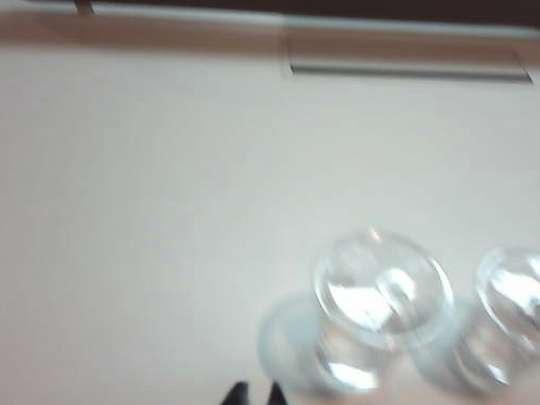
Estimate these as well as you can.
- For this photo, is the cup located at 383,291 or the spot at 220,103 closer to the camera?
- The cup located at 383,291.
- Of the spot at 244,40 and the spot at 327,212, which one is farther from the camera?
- The spot at 244,40.
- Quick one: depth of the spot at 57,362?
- About 41.4 centimetres.
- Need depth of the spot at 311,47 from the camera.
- About 77.0 centimetres.
